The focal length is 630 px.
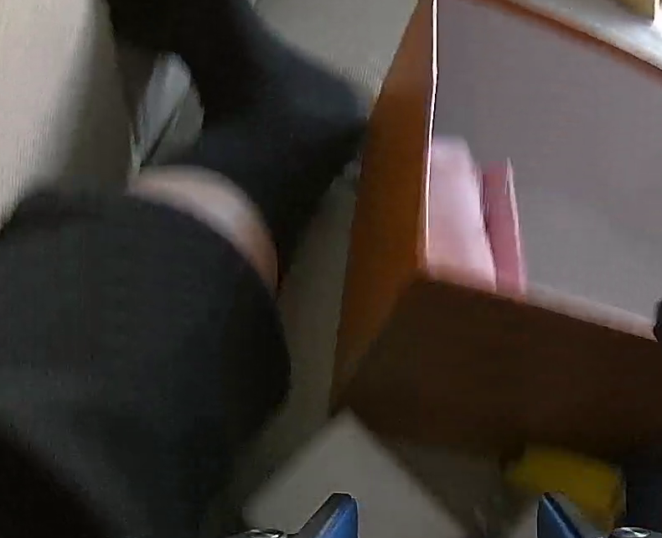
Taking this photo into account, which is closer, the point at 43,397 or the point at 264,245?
the point at 43,397

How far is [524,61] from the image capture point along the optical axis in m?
0.35

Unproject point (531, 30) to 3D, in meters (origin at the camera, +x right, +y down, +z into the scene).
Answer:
(0.108, -0.139, 0.333)

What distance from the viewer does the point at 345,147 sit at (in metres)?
0.36

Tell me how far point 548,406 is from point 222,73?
9.55 inches

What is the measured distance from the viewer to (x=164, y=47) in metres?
0.35

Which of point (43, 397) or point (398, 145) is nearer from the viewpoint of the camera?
point (43, 397)

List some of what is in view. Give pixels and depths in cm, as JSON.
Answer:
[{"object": "pouch", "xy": [452, 202], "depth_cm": 24.1}, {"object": "black sock", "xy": [248, 76], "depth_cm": 33.4}, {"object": "white slab", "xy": [387, 521], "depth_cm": 22.6}, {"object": "case", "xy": [505, 219], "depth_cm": 26.9}, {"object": "orange box", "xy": [531, 378], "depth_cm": 21.8}]

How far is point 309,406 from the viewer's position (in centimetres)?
27.7

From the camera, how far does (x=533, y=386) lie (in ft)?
0.73

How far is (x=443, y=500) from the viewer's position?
0.852 feet

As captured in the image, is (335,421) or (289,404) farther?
(289,404)

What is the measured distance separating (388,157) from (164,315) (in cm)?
14.1

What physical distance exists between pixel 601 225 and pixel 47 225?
1.136 ft

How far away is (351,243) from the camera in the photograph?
13.16 inches

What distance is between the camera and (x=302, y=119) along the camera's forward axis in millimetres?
330

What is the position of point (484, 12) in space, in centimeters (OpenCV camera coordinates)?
(8.0, -14.6, 32.9)

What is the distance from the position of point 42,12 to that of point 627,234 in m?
0.39
